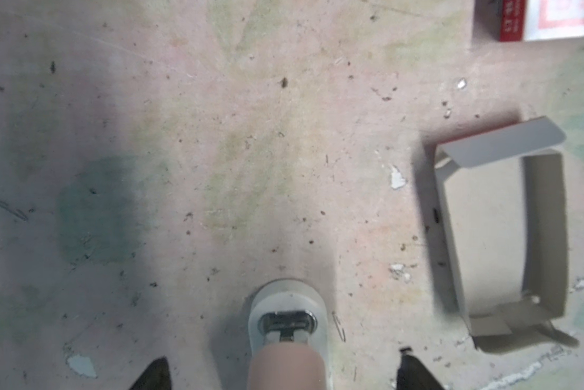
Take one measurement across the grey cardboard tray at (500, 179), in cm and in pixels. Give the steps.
Physical size ~ 6.5 cm
Edges: (497, 129), (517, 348)
Size in the image = sqrt((517 - 497)**2 + (348 - 129)**2) = 220 px
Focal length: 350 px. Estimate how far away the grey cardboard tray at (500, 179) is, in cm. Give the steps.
Distance = focal length * physical size / size in the image = 350 * 6.5 / 220 = 10.3 cm
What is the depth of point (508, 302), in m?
0.122
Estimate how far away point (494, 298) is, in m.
0.122
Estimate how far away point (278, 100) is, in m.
0.107
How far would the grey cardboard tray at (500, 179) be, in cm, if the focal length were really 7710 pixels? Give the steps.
Distance = focal length * physical size / size in the image = 7710 * 6.5 / 220 = 227.8 cm
